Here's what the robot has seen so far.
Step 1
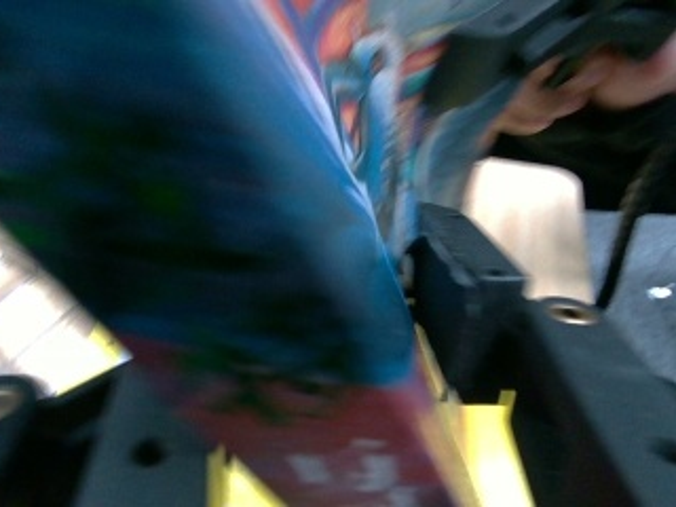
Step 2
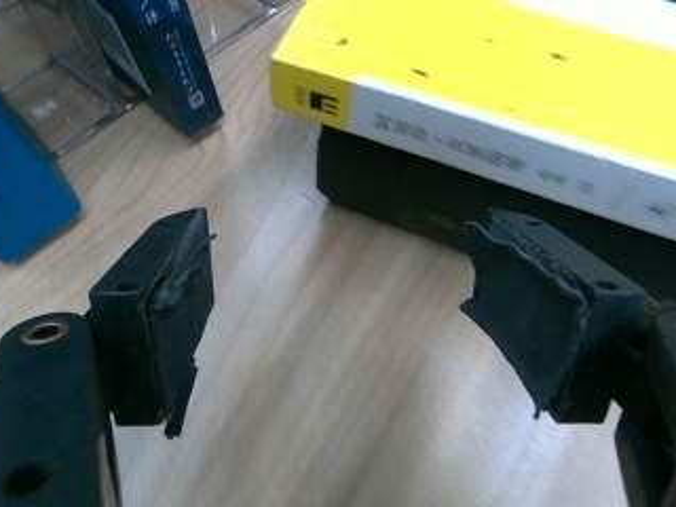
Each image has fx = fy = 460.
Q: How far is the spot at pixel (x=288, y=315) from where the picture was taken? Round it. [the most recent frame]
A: 13 cm
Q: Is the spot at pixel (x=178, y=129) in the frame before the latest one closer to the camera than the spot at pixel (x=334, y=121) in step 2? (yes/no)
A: yes
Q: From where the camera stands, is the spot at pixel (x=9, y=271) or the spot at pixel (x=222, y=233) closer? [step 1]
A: the spot at pixel (x=222, y=233)
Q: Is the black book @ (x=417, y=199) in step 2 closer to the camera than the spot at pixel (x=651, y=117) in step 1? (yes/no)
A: yes
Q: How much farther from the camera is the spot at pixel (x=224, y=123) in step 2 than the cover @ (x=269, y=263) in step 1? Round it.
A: 12 cm
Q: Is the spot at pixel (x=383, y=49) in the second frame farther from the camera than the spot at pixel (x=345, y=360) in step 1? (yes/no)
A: yes
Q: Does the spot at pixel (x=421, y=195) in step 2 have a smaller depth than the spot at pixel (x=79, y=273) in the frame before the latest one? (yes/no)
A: no
